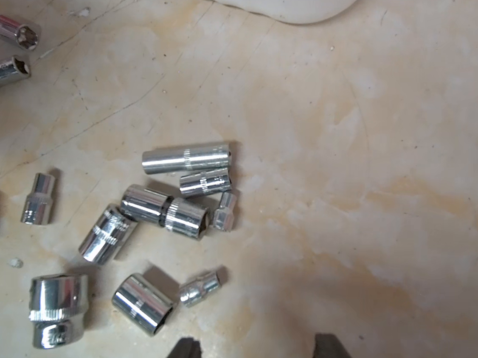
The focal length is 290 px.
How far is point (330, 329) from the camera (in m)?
0.142
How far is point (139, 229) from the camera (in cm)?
15.7
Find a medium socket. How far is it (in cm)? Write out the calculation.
Pixel: (139, 300)
Edge pixels: (120, 285), (165, 320)
Size in pixels = sqrt((165 - 120)**2 + (320 - 285)**2) = 57 px
Actual size ~ 2.7 cm
Depth = focal length * actual size / size in pixels = 290 * 2.7 / 57 = 13.7 cm
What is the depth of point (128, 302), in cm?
13.9
